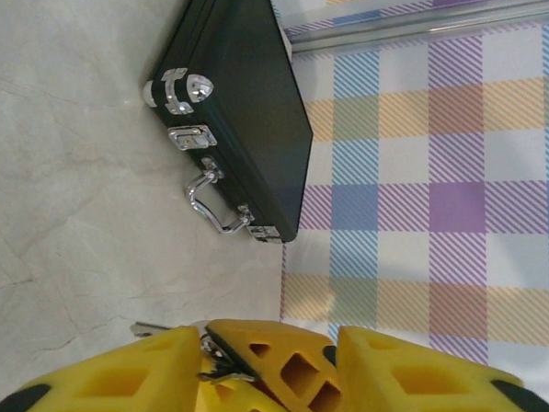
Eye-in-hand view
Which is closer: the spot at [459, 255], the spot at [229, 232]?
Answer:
the spot at [229, 232]
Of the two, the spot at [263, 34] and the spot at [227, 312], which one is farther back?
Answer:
the spot at [227, 312]
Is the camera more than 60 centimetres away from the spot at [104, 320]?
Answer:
no
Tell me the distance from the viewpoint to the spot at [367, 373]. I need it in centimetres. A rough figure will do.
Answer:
7 centimetres
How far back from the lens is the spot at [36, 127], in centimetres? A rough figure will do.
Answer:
22 centimetres
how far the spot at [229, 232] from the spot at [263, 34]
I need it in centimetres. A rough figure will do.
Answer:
23 centimetres
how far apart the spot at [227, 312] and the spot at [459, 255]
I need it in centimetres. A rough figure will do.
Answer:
42 centimetres
